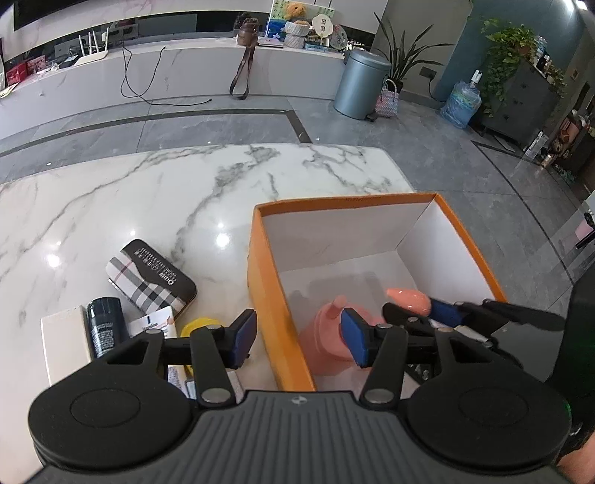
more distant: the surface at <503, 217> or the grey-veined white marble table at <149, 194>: the surface at <503, 217>
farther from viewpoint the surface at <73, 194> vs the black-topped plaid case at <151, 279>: the surface at <73, 194>
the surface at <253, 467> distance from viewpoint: 3.9 cm
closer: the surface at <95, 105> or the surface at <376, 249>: the surface at <376, 249>
